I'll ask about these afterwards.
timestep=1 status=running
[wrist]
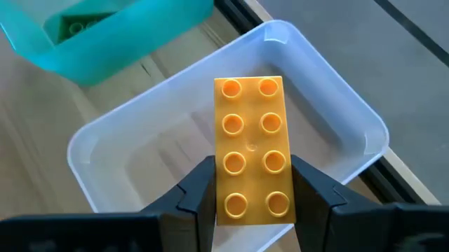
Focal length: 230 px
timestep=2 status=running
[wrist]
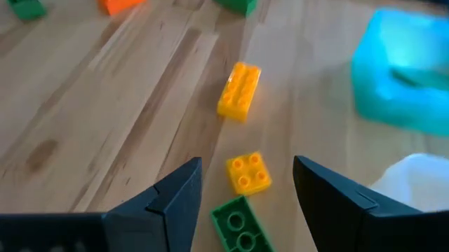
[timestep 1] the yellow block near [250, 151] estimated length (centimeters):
6.2
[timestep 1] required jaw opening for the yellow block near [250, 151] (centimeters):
3.0
